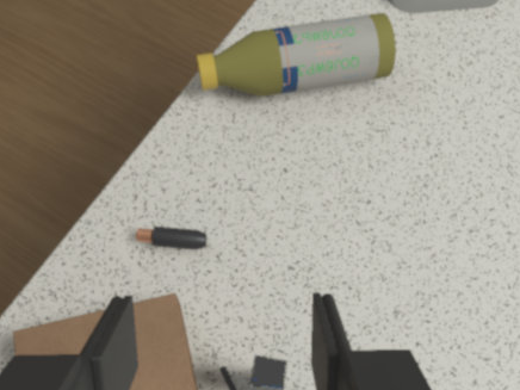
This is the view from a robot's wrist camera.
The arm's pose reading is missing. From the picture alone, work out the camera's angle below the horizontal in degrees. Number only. 64
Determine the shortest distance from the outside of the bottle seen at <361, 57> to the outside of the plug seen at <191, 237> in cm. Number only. 12.6
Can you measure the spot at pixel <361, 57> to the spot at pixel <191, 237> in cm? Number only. 21.2
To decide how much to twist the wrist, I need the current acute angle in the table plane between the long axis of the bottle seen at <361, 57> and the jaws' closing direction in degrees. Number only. 11
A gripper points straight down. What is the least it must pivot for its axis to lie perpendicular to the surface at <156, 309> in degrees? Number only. 0
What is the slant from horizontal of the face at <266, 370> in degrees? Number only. 0
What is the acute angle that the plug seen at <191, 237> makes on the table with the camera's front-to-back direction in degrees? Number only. 88
